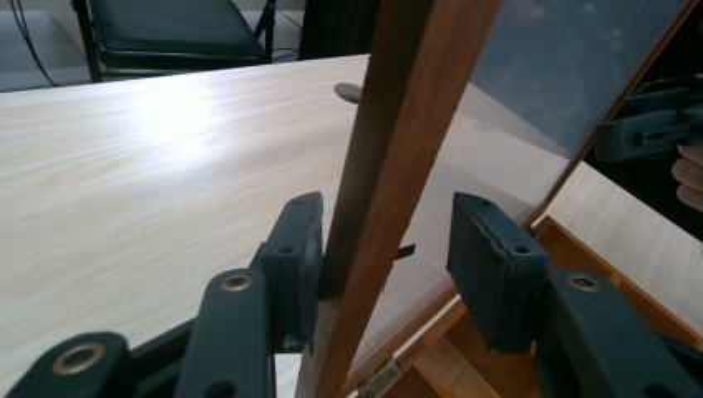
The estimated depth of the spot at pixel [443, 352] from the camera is 25.5 centimetres.
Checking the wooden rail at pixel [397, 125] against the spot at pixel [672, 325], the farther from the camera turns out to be the spot at pixel [672, 325].
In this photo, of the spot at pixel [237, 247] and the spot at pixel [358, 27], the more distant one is the spot at pixel [358, 27].
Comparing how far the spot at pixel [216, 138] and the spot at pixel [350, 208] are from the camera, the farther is the spot at pixel [216, 138].
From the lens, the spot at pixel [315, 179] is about 32.9 centimetres away.
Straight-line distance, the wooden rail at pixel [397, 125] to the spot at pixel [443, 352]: 24.0 centimetres.
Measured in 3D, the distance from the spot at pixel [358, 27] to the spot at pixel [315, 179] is 127.7 centimetres.
